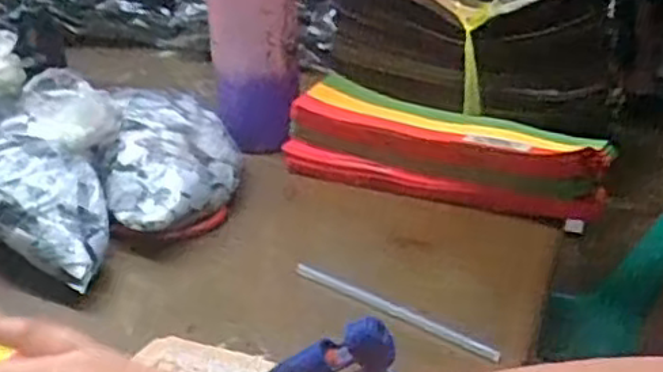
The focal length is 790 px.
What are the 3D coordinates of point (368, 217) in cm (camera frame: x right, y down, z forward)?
(3.6, 3.1, 77.0)

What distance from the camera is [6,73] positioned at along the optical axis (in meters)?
0.75

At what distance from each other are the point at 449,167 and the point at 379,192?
8.1 cm

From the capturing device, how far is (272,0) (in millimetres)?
805

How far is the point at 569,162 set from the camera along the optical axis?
2.223ft

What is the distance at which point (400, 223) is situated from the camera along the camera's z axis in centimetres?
75.5

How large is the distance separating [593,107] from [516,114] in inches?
2.92

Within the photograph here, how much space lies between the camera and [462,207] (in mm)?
758

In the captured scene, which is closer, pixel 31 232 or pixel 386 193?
pixel 31 232

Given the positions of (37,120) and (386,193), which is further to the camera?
(386,193)

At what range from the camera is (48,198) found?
25.55 inches

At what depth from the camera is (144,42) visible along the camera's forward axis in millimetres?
1204

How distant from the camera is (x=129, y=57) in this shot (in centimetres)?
119.3

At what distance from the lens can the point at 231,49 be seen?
2.705 ft

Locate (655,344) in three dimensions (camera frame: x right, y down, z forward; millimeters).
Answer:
(406, 198, 988)

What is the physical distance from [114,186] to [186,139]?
87 mm

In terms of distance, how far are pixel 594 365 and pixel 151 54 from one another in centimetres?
96.9

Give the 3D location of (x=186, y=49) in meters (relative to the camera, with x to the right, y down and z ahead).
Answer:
(-0.213, -0.201, 1.171)

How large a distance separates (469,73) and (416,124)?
8.4 cm

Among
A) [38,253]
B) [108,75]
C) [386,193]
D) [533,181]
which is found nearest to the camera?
[38,253]

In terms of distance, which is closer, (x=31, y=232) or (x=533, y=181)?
(x=31, y=232)

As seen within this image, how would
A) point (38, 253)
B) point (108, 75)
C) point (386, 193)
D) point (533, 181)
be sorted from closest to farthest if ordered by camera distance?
point (38, 253) < point (533, 181) < point (386, 193) < point (108, 75)

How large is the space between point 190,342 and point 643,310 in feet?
2.02
